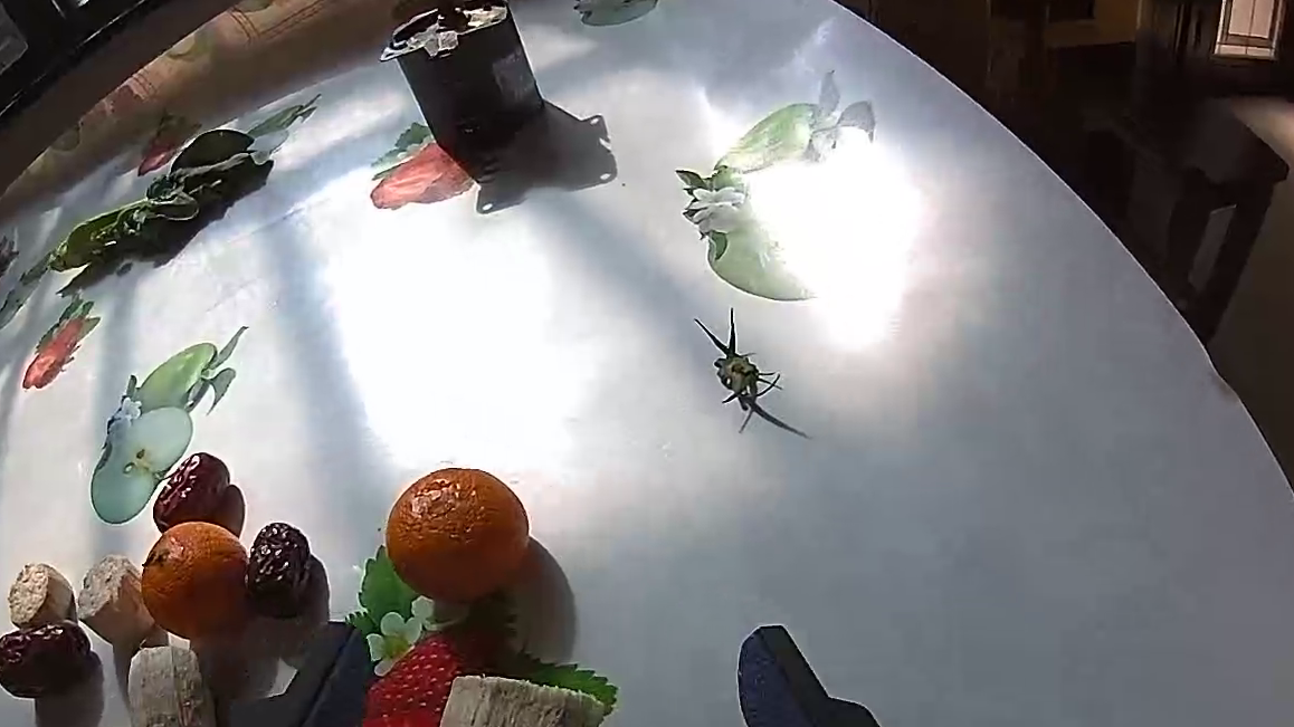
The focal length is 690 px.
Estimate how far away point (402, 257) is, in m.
0.26
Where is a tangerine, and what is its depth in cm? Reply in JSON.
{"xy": [457, 532], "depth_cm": 15.1}
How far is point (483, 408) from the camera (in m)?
0.20
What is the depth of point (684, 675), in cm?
14.1
